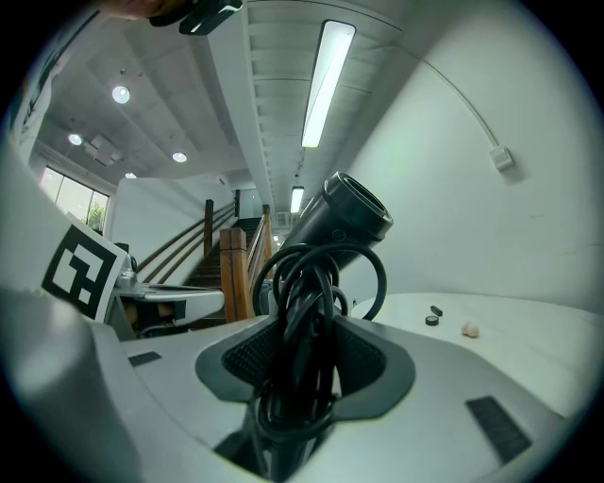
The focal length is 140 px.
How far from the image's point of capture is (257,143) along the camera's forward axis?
1472 millimetres

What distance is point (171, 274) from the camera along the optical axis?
1.789 metres

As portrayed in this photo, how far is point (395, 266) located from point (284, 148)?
6.705 ft

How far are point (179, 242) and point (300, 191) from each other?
2.375 metres

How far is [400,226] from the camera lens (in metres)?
0.989

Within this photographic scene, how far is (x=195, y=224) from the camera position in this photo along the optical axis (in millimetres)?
2494

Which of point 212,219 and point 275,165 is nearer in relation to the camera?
point 275,165

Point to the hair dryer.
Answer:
(341,222)

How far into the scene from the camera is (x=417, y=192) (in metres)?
0.788

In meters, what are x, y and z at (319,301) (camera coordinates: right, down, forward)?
(0.013, 0.044, 0.102)

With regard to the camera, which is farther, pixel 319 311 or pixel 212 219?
pixel 212 219

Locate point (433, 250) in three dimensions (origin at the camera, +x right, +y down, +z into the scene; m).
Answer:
(0.814, 0.050, 0.700)

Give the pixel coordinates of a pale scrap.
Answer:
(470, 330)

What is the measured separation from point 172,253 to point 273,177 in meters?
2.222

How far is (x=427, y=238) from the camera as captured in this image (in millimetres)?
741

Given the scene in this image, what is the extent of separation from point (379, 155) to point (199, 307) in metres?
1.561

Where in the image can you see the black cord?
[303,303]

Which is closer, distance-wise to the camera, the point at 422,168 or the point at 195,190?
the point at 422,168

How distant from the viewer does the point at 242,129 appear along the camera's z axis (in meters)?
1.212

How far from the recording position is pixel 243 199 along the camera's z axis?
4564mm
